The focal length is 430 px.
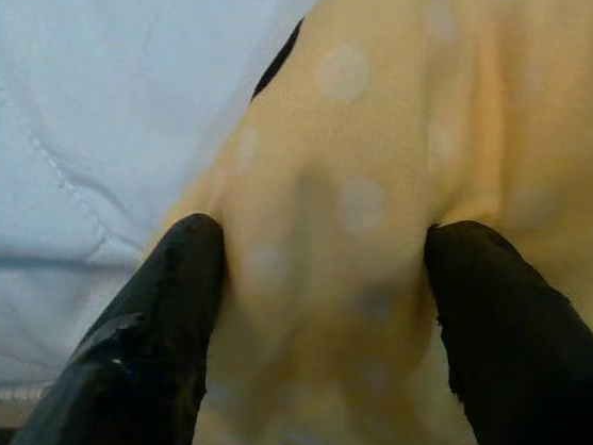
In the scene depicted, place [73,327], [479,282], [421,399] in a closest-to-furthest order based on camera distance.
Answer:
[479,282]
[421,399]
[73,327]

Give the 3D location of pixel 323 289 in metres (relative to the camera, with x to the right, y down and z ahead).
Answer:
(0.006, 0.014, 0.092)

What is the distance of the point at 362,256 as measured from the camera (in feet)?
0.29

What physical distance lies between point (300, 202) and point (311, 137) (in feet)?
0.04

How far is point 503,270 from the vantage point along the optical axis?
0.08m

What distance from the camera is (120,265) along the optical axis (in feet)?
0.40

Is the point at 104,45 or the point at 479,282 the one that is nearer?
the point at 479,282

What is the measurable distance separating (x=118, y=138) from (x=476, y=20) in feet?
0.31

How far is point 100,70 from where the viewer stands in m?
0.12

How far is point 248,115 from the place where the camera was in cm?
8.8

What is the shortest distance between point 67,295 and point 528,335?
0.398 ft

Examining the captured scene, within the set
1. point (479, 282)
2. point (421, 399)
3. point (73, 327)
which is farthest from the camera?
point (73, 327)

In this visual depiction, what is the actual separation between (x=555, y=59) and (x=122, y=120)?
0.11 m

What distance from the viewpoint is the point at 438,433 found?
0.345 feet

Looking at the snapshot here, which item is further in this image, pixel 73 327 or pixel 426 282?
pixel 73 327

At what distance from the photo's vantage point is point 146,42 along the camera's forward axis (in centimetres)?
11.8

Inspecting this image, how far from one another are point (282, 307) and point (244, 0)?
0.284ft

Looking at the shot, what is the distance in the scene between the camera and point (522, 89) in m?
0.09

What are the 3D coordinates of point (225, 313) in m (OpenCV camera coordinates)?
(-0.016, 0.020, 0.096)

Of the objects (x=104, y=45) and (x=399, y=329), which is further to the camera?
(x=104, y=45)

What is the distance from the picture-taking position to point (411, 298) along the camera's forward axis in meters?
0.09

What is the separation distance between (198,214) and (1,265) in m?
0.07

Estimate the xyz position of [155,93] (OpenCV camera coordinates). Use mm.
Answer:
(-39, -36, 119)
